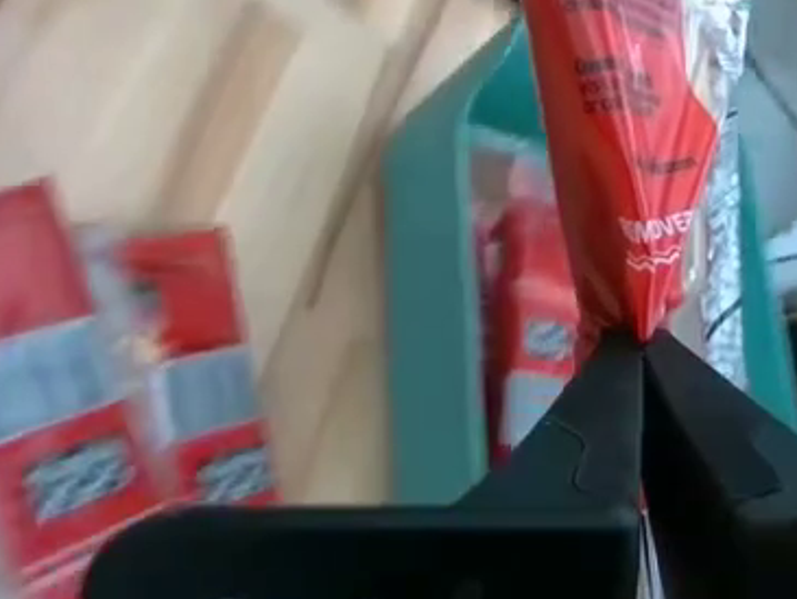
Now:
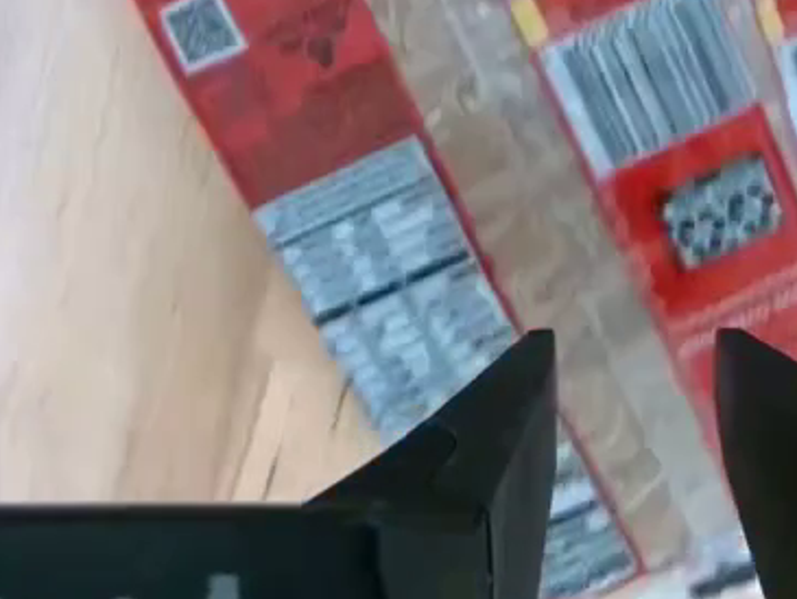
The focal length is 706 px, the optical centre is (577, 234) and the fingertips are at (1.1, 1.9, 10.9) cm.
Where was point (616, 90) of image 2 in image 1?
[2, 389]
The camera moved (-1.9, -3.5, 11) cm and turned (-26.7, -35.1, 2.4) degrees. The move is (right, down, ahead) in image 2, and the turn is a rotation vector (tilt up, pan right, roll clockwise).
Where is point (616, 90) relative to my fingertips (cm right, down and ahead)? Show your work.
Match in image 1: (2, 389)
Lens distortion: too large to triangulate
Depth ≈ 15.3 cm
Right of the camera = (x - centre x) * depth / focal length = (616 - 577) * 15.3 / 706 = 0.8 cm
Down from the camera = (y - centre y) * depth / focal length = (90 - 234) * 15.3 / 706 = -3.1 cm
From the fingertips = (right, down, depth) - fingertips = (0.8, -3.1, 15.3) - (1.1, 1.9, 10.9) = (-0.3, -5.0, 4.4) cm
Is that point where the fingertips would close? no
